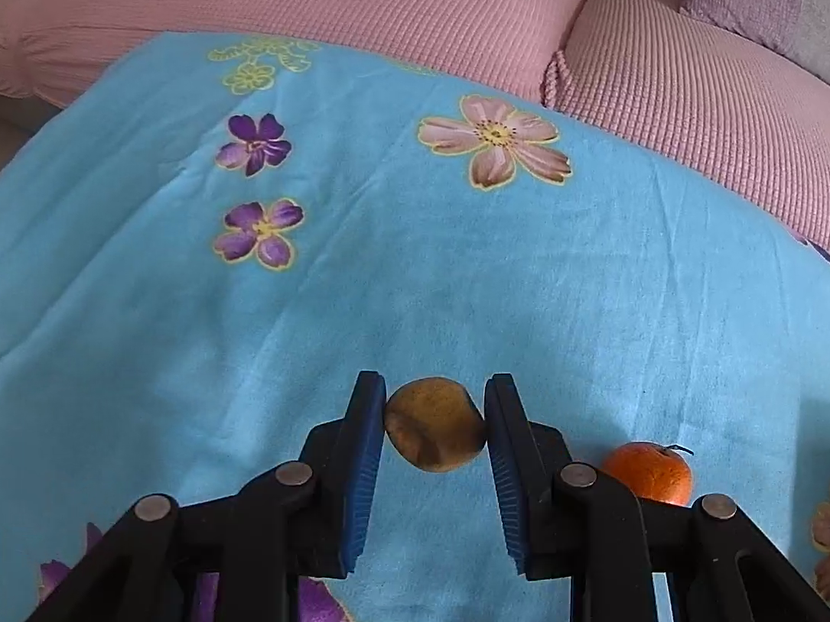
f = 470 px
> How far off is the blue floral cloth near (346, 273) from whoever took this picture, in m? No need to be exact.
Maybe 0.20m.
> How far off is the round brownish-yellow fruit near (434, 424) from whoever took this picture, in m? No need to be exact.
Maybe 0.11m.
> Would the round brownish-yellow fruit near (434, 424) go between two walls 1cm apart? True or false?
false
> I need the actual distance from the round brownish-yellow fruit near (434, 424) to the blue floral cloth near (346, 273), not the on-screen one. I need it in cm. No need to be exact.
Roughly 10cm.
